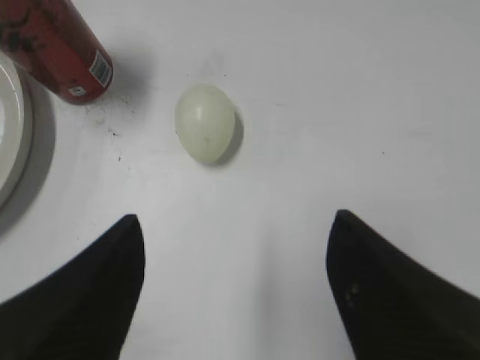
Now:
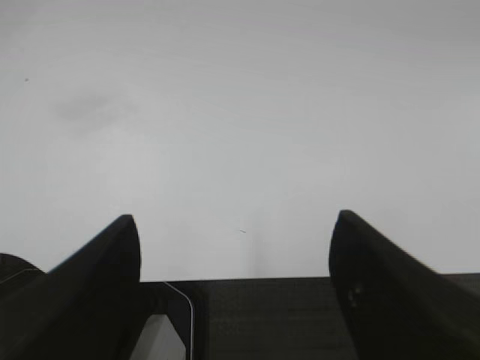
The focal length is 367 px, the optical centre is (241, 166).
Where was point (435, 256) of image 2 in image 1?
out of view
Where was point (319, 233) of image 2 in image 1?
out of view
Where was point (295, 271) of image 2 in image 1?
out of view
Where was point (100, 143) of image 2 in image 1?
out of view
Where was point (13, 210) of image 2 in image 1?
out of view
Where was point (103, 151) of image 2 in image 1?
out of view
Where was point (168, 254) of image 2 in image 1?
out of view
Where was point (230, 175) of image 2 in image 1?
out of view
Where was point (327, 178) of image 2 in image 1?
out of view
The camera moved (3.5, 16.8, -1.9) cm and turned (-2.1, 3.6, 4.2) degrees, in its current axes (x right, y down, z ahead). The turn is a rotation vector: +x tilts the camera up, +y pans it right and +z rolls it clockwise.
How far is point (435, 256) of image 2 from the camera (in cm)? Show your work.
Same point in image 1: out of view, so can't triangulate
Depth by eye ≈ 29.2 cm
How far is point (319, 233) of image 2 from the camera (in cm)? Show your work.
Same point in image 1: out of view, so can't triangulate
Depth by eye ≈ 29.2 cm
